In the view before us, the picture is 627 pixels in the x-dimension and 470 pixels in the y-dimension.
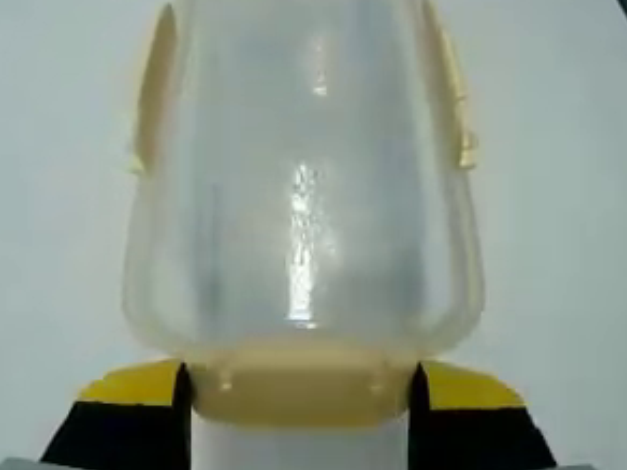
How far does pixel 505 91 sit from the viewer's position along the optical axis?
0.259m

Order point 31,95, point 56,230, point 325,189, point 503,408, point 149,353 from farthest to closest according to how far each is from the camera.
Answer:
point 31,95
point 56,230
point 149,353
point 325,189
point 503,408

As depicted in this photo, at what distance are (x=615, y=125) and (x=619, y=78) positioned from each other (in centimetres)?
4.5

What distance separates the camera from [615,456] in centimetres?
19.5

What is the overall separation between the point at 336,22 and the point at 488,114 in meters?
0.109

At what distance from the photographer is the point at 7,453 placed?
0.686 feet

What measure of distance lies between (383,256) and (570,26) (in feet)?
0.787

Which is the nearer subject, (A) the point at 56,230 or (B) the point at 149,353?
(B) the point at 149,353

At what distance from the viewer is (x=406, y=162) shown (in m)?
0.203

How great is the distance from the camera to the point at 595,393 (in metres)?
0.207

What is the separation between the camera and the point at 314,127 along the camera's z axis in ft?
0.680

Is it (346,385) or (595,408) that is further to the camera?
(595,408)

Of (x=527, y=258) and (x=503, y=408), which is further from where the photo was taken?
(x=527, y=258)

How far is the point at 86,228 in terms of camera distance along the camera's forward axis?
9.72 inches

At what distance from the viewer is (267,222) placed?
0.199 metres

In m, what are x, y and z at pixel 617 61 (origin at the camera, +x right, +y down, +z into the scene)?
(0.228, -0.118, 0.264)

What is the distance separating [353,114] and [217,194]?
0.073m

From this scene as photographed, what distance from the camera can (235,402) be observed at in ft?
0.379

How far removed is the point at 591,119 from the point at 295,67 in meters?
0.197

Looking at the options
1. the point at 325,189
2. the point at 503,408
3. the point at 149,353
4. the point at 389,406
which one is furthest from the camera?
the point at 149,353

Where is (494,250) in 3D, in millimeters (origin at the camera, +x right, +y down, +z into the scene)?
(98, 11, 233)

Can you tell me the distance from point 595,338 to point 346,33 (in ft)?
0.715

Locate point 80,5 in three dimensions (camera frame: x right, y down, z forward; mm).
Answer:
(-192, -181, 301)
